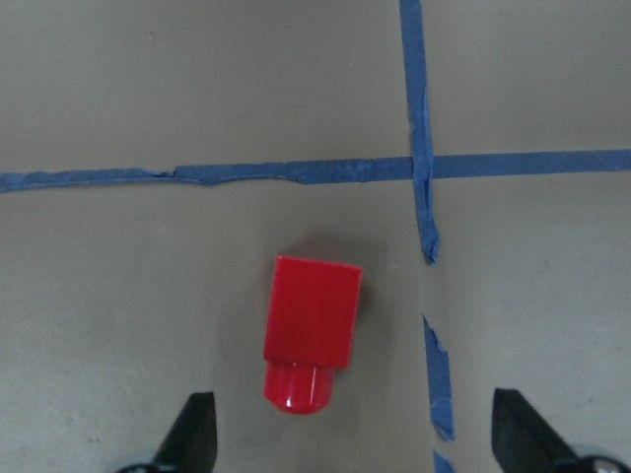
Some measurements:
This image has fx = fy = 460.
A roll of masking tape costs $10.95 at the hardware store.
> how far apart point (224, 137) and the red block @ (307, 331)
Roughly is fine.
9 cm
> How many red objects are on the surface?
There is one red object.
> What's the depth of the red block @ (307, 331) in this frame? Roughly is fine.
16 cm
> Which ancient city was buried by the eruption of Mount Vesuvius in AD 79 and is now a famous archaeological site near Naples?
Pompeii
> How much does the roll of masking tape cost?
$10.95
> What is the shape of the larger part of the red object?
It is a rectangular block shape.
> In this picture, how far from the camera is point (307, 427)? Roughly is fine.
19 cm
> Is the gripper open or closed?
It is open.
